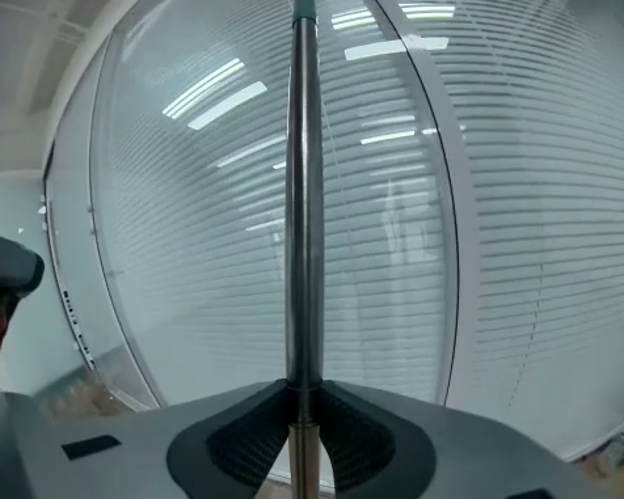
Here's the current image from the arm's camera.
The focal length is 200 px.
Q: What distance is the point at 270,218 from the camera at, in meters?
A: approx. 0.341 meters
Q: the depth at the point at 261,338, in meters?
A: approx. 0.377 meters
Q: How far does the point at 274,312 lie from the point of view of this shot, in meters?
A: approx. 0.361 meters
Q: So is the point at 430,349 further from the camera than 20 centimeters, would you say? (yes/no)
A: yes
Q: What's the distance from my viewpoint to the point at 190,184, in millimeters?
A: approx. 382 millimeters
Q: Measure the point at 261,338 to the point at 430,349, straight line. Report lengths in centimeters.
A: approx. 32.5 centimeters
